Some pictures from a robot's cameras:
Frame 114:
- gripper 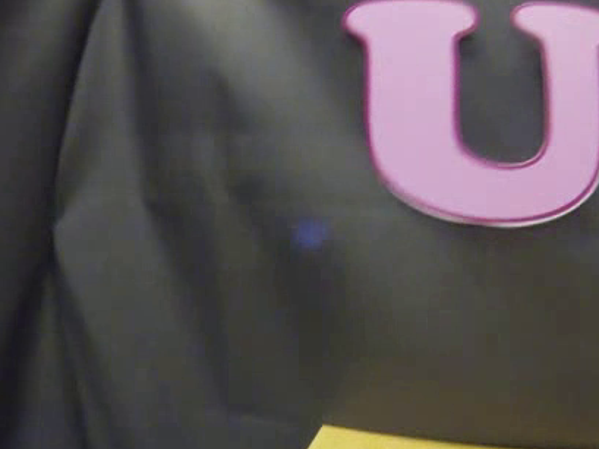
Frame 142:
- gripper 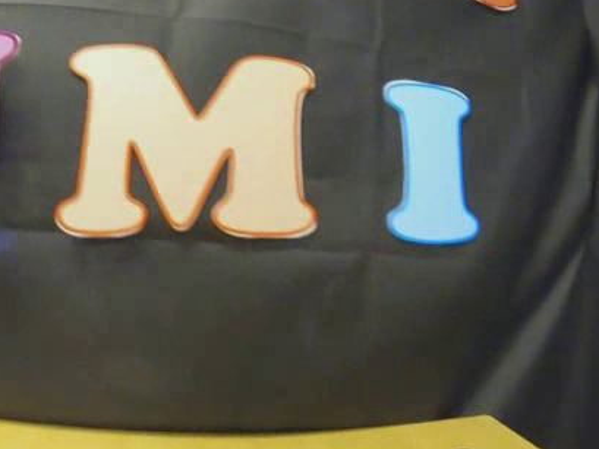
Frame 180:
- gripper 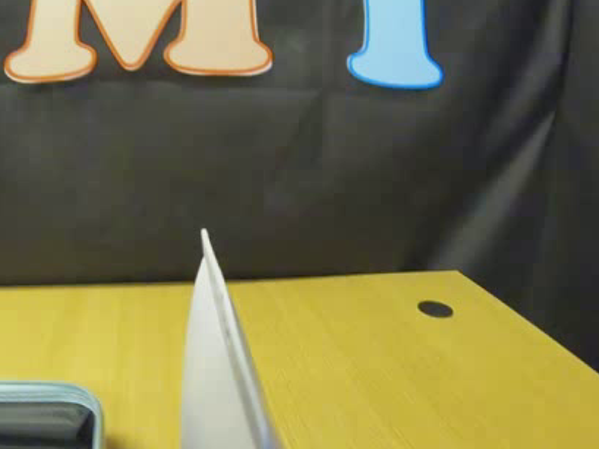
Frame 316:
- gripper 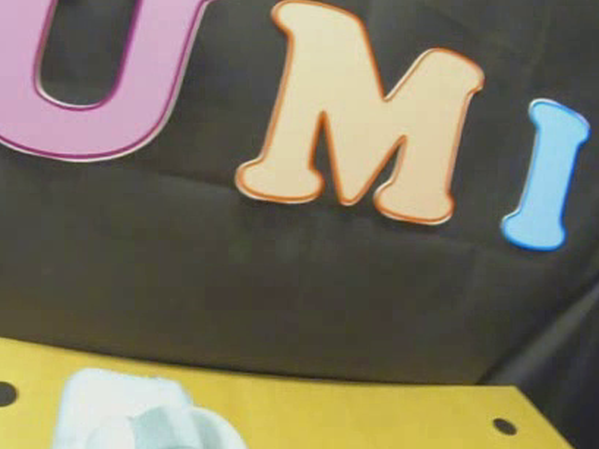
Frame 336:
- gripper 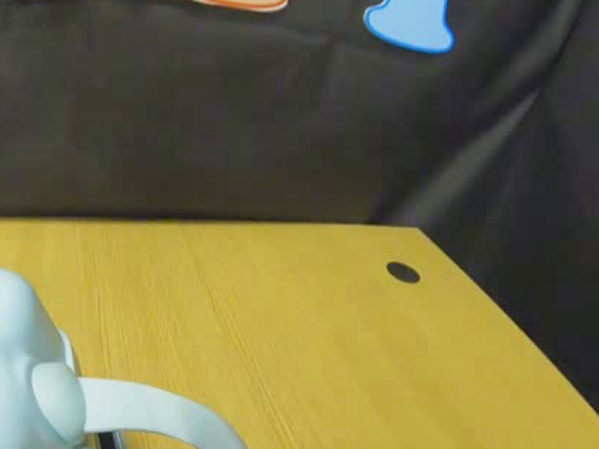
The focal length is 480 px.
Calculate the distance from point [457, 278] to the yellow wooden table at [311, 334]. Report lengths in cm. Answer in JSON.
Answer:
{"estimate_cm": 33.8}
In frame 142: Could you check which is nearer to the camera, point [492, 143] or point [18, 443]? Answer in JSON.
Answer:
{"estimate": "point [18, 443]"}
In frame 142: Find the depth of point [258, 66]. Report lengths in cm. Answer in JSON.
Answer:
{"estimate_cm": 62.5}
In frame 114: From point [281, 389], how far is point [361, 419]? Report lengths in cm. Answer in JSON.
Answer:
{"estimate_cm": 11.8}
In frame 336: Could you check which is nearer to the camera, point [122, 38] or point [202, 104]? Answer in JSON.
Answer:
{"estimate": "point [122, 38]"}
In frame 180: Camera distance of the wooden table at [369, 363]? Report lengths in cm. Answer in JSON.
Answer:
{"estimate_cm": 50.4}
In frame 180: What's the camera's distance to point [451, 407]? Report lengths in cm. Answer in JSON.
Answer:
{"estimate_cm": 43.3}
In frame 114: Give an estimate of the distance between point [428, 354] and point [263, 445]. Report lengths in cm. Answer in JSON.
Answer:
{"estimate_cm": 29.0}
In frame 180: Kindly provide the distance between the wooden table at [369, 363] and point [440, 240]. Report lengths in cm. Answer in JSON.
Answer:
{"estimate_cm": 41.0}
